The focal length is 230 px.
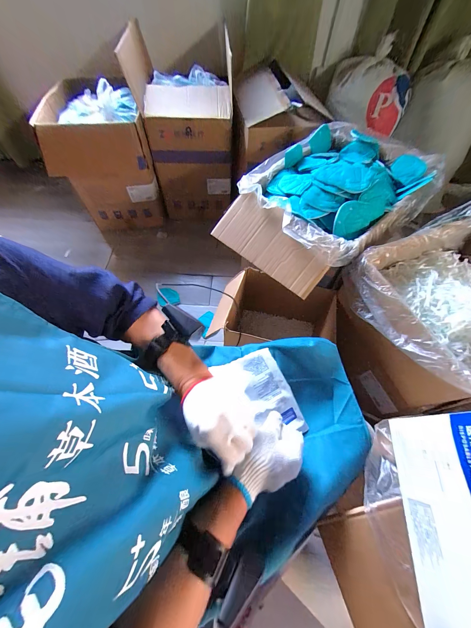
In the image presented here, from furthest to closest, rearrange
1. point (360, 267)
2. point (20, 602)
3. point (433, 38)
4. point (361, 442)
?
1. point (433, 38)
2. point (360, 267)
3. point (361, 442)
4. point (20, 602)

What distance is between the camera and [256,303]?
3.411 feet

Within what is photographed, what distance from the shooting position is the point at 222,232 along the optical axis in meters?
0.758

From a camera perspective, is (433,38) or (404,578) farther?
(433,38)

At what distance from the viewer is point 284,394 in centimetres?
47.2

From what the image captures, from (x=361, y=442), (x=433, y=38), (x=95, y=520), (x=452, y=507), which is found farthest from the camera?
(x=433, y=38)

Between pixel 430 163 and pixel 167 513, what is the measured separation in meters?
1.268

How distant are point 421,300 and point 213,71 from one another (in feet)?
4.341

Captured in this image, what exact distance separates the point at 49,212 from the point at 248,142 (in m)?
1.230

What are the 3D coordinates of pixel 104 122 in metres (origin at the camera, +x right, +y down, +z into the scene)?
(-0.591, -0.863, 1.028)

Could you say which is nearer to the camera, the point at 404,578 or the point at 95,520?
the point at 95,520

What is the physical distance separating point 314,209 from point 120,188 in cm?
104.4

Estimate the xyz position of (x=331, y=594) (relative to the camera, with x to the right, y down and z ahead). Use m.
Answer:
(0.297, 0.864, 0.702)

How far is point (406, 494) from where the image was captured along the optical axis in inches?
13.75

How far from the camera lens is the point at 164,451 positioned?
0.961ft

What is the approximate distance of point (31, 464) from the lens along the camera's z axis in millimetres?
149

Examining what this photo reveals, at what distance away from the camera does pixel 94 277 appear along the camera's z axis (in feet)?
1.041

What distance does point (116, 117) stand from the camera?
1.065 metres

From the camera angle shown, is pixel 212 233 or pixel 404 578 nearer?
pixel 404 578

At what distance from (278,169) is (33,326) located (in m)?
0.910

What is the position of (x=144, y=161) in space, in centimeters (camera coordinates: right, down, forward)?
(-43.2, -72.4, 108.5)

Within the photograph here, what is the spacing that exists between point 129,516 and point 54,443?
0.348ft

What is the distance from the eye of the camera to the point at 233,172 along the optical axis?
1.197m
